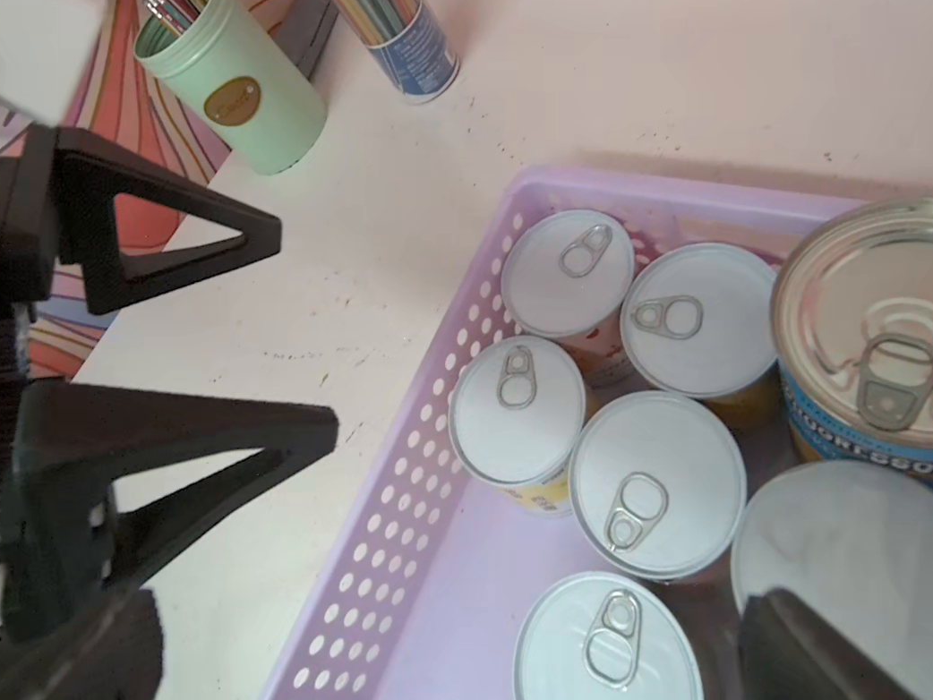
The blue-labelled tin at (932, 316) sits 19.7cm from the gripper's fingertips.
For pointing at the white-lidded can at (604, 667), the required shift in the wrist image is down.
Horizontally, the white-lidded can at (604, 667) is offset from the gripper to the right.
Along where the gripper points, the separation between its tips and the white-lidded can at (604, 667) is 9.1cm.
